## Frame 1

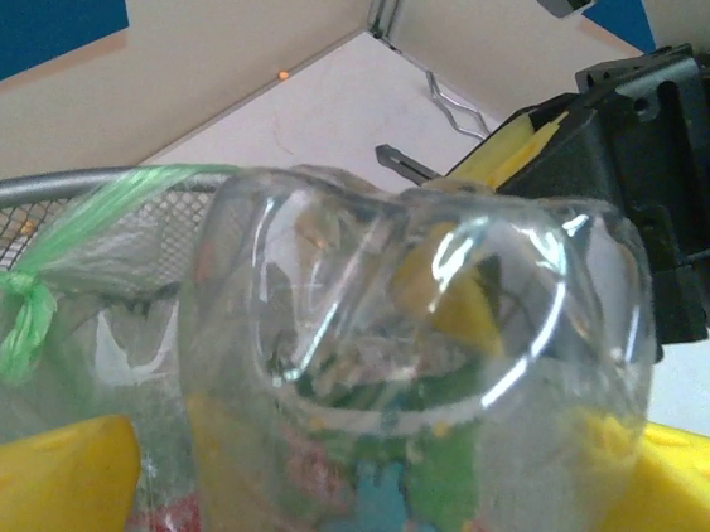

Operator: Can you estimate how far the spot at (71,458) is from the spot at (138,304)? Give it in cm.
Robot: 7.0
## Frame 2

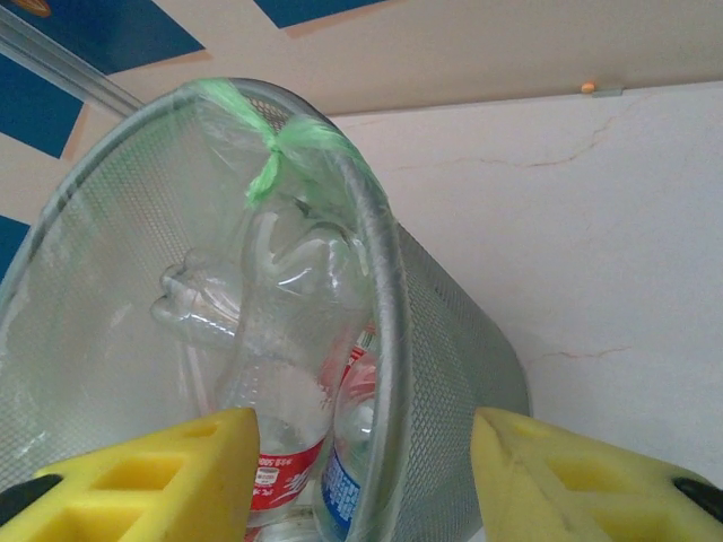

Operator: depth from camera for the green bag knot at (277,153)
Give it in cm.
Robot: 17.2
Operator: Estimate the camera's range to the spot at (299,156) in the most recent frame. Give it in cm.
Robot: 15.8
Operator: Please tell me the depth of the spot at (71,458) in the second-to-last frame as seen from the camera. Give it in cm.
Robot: 7.5
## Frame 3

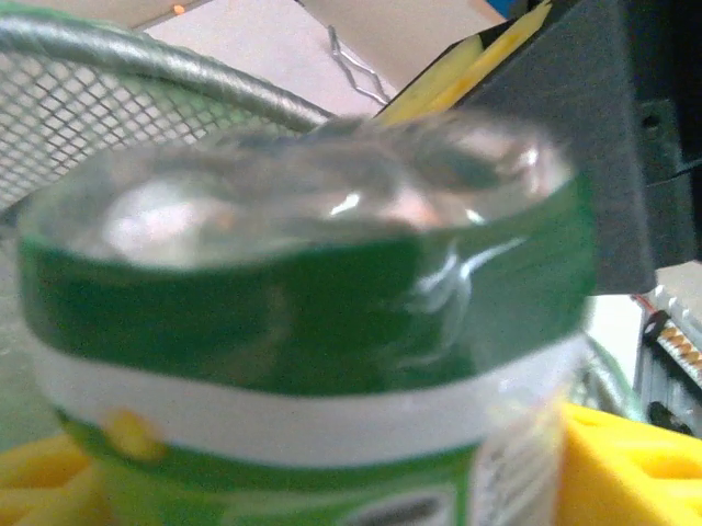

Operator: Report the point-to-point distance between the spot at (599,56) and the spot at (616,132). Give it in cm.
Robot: 1.3
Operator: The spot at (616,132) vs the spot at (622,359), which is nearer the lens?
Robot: spot at (616,132)
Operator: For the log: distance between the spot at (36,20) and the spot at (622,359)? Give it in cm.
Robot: 65.2
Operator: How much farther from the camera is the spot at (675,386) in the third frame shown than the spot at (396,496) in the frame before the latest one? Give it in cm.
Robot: 47.8
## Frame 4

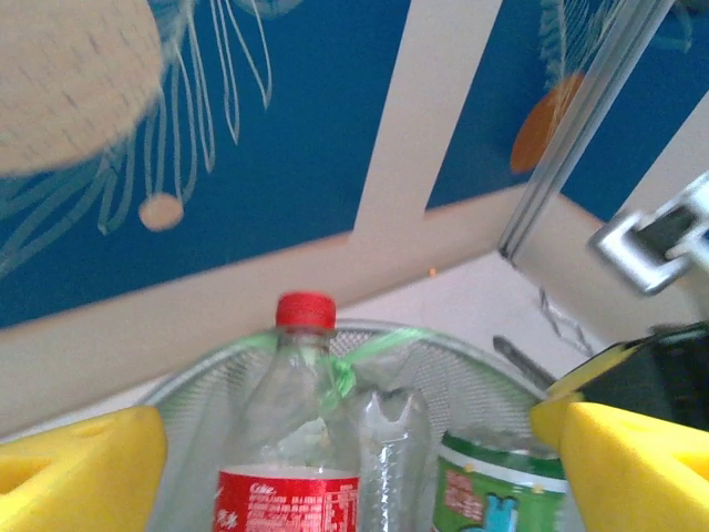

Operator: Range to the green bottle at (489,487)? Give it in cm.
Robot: 20.3
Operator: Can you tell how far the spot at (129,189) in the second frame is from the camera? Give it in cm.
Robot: 24.3
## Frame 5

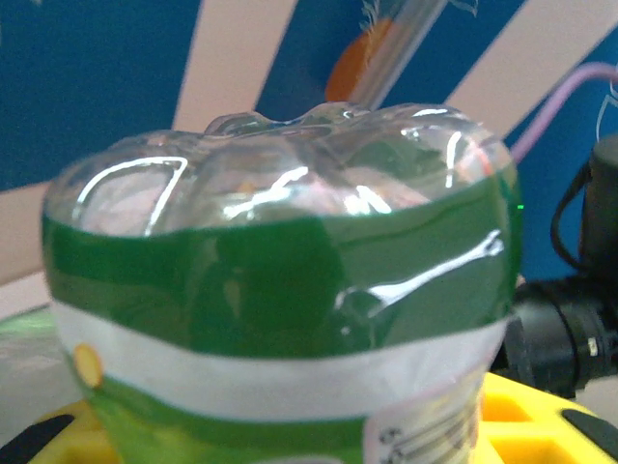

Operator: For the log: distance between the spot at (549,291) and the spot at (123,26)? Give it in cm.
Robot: 36.2
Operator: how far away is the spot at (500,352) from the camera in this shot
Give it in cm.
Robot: 17.8
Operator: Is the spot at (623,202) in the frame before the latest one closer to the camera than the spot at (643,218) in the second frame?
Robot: no
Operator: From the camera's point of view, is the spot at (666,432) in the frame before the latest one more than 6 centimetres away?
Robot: yes
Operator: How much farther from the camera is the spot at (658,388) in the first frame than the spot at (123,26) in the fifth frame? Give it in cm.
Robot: 16.7
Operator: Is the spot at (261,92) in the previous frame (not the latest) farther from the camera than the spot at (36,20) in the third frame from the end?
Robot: yes
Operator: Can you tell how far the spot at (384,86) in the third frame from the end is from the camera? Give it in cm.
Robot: 57.2
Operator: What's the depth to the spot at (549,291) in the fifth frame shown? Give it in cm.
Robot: 20.1
